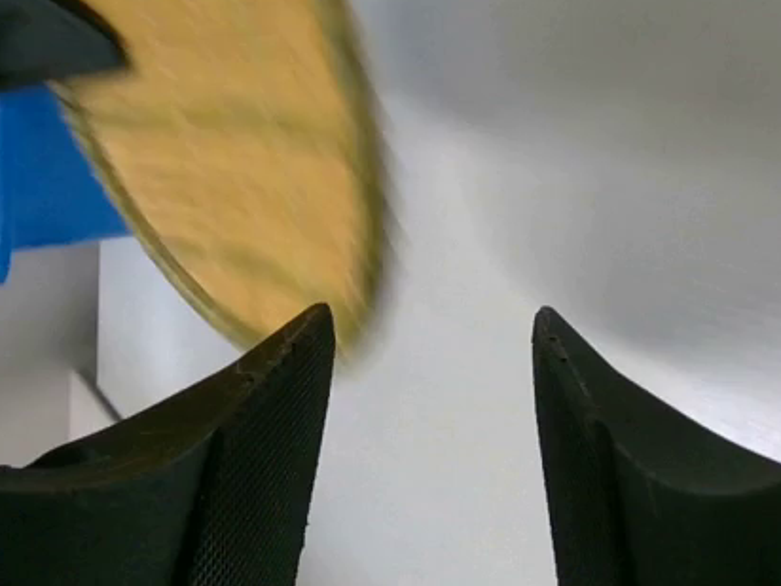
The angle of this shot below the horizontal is 35 degrees.
